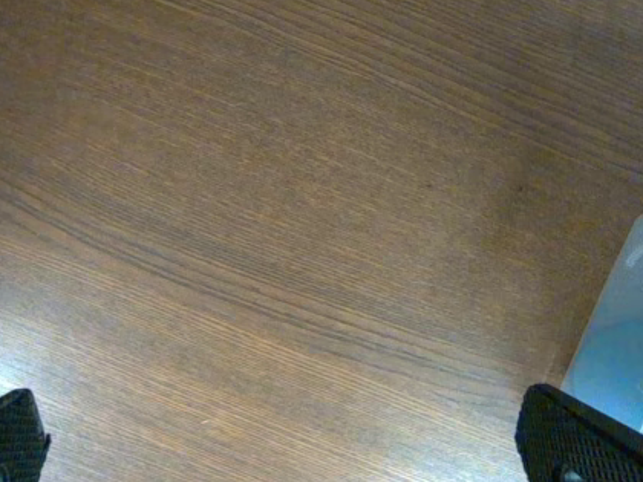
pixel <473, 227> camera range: 12.5 in
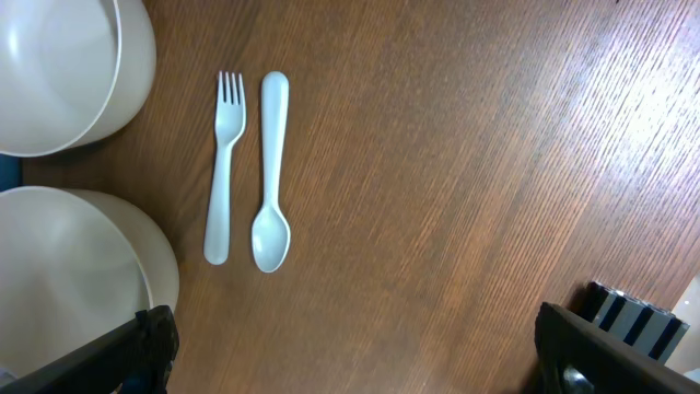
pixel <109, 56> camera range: 11.7 in
